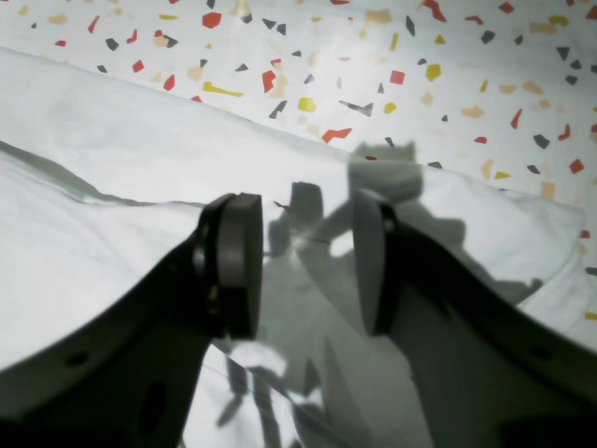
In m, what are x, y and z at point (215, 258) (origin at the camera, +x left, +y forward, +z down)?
(0.021, 0.086, 0.009)

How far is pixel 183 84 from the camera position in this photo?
9.56 inches

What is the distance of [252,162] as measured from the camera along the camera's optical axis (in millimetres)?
227

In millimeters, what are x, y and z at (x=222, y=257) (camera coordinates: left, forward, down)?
(19, 84, 8)

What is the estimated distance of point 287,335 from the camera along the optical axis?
0.724 ft

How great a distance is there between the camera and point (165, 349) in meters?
0.07

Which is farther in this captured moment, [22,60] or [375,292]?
[22,60]

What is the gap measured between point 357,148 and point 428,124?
5.0cm

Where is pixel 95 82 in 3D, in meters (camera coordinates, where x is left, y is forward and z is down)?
(0.145, 0.245, -0.101)

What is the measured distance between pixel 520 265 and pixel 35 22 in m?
0.38

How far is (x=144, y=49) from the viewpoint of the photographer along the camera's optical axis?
0.25 meters

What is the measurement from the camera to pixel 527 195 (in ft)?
0.71

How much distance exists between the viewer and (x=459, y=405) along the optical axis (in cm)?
6.6

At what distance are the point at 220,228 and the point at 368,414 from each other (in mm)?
187

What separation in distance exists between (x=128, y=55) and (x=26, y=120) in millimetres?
86

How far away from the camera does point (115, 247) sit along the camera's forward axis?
0.760ft

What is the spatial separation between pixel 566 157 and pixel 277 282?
205 mm

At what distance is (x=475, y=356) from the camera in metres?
0.06

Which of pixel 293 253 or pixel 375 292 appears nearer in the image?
pixel 375 292

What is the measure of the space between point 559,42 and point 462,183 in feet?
0.39

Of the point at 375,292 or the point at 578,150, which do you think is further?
the point at 578,150
